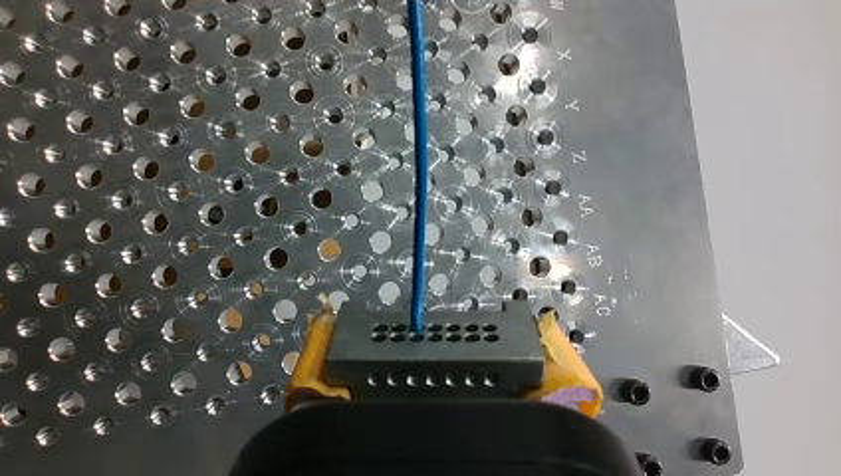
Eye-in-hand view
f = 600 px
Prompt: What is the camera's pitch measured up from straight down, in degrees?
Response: ~6 degrees.

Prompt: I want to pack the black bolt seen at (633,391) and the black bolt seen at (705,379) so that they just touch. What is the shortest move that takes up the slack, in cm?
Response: ~2 centimeters.

